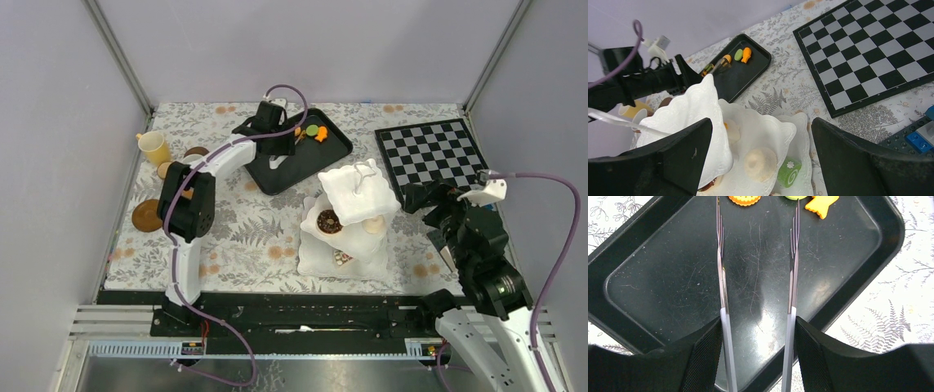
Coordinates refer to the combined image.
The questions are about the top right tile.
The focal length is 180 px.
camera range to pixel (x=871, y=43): 41.6 cm
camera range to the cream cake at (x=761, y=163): 26.9 cm
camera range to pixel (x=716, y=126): 21.2 cm
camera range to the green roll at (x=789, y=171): 35.1 cm
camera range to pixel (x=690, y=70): 48.9 cm
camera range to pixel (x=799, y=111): 45.2 cm
